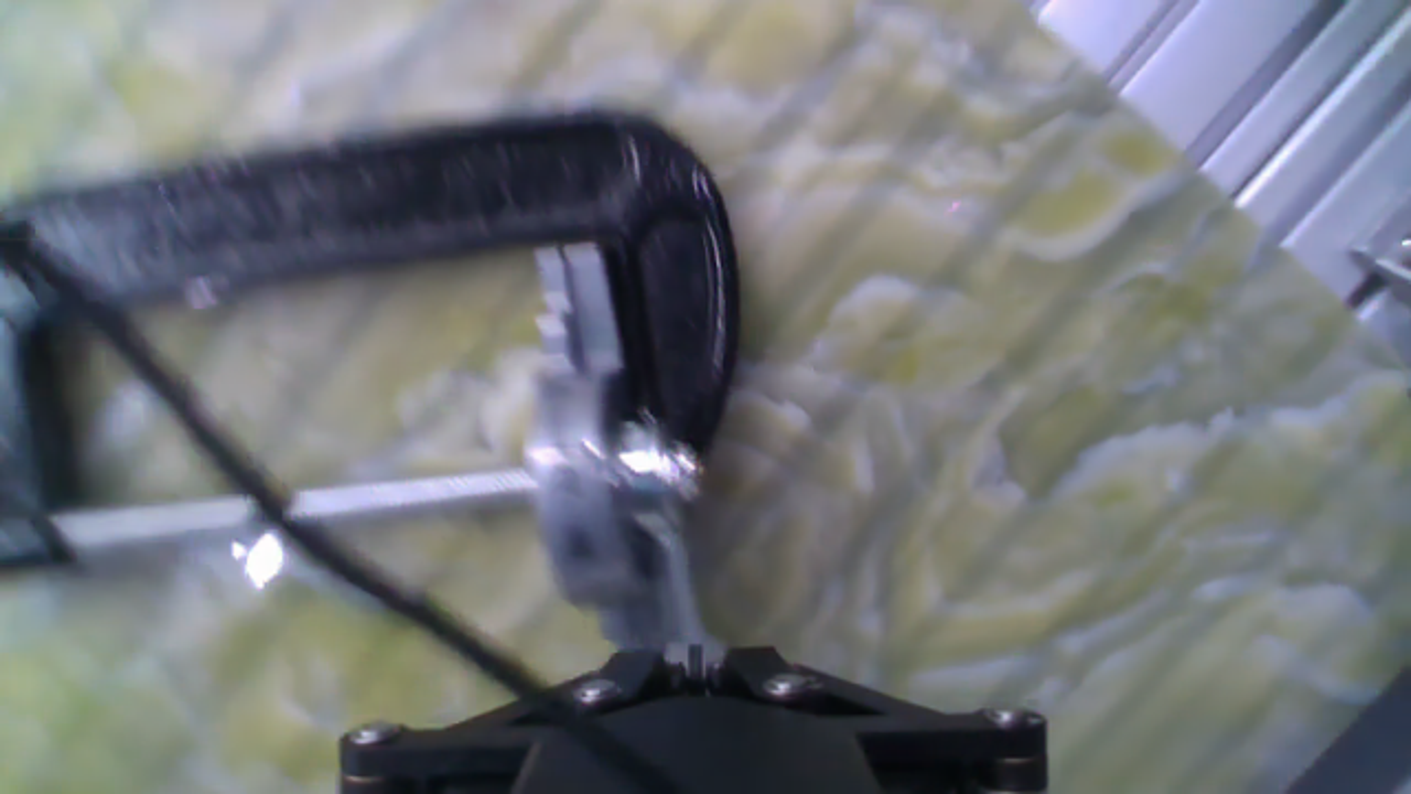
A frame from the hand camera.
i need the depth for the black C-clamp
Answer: 34.6 cm from the camera.
